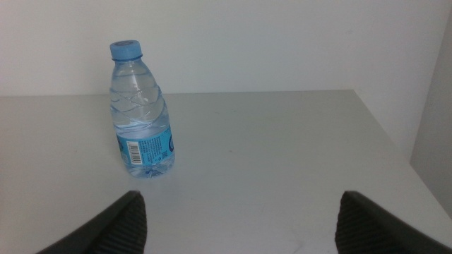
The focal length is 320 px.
Operator: Someone sees this photo directly on a screen. Which half, right or left, should they look at to find the bottle near <140, 116>?
Robot: left
Operator: Should the robot plan a wider path for the bottle near <140, 116> than for the cap near <124, 49>?
Robot: yes
Operator: If I'm setting the cap near <124, 49> down, will it need less room than the bottle near <140, 116>?
Robot: yes
Operator: One statement says the bottle near <140, 116> is right of the image centre; another says it is left. Which should be rejected, the first or the second?
Robot: the first
